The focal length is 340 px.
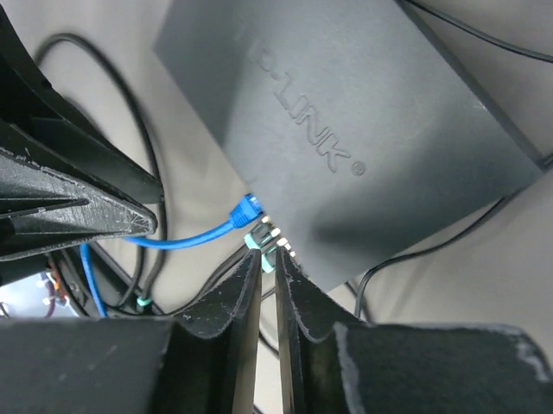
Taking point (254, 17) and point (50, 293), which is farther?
point (50, 293)

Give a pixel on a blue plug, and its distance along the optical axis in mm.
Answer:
(246,210), 187 mm

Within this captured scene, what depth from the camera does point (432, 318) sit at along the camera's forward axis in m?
0.156

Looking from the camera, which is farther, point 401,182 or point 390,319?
point 390,319

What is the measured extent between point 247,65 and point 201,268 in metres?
0.160

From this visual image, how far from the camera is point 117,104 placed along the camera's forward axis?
0.265 meters

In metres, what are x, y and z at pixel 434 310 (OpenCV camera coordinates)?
(0.072, 0.046, 0.154)

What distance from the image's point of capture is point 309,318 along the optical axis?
0.247ft

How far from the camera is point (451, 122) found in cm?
10.8

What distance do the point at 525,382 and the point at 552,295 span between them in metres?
0.125

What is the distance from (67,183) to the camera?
0.509ft

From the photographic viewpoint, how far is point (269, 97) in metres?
0.147

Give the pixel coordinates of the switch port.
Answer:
(277, 241)

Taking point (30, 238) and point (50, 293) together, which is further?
point (50, 293)

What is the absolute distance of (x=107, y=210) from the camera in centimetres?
16.9

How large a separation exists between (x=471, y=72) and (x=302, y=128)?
65 mm

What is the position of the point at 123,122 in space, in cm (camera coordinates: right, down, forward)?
(-12.1, -7.0, 26.7)

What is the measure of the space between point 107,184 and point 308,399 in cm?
14.8

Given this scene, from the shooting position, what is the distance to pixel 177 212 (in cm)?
25.7
